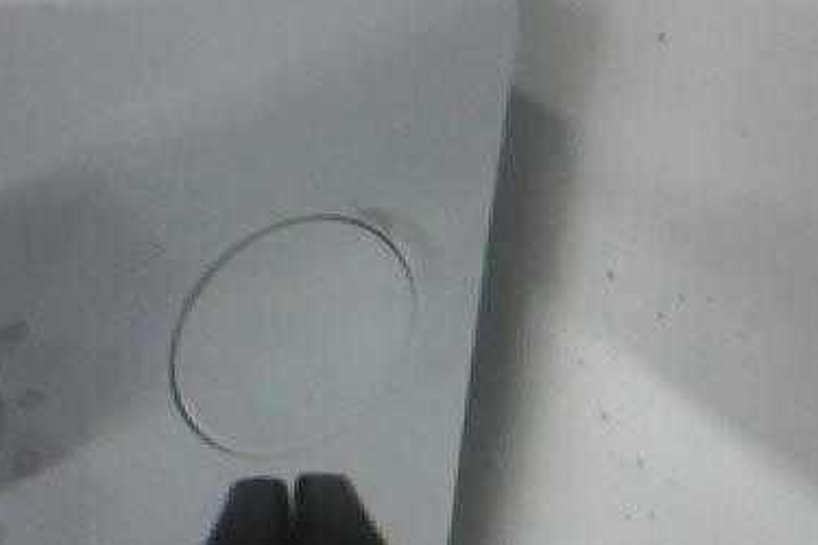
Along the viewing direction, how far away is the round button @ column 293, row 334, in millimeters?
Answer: 142 millimeters
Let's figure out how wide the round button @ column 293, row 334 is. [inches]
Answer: 1.4 inches
